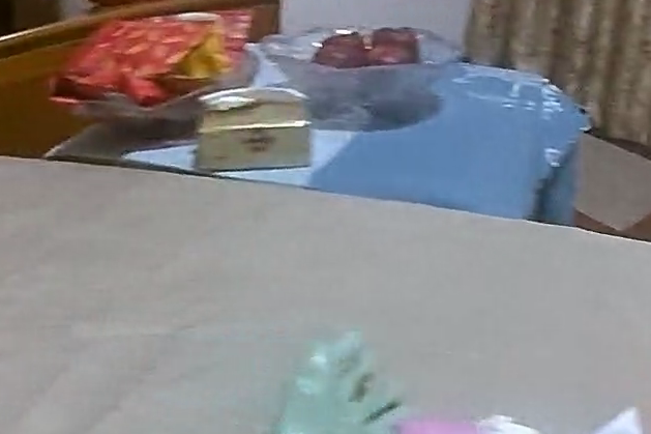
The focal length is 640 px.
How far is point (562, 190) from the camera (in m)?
1.145
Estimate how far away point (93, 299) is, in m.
0.455
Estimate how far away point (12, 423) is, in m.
0.342
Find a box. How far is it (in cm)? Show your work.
Position in the image: (250, 127)
Endpoints: (198, 130), (309, 130)
Apparent size = 309 − 198 = 111 px
Actual size ≈ 11.7 cm
Depth = focal length × actual size / apparent size = 640 × 11.7 / 111 = 67.5 cm
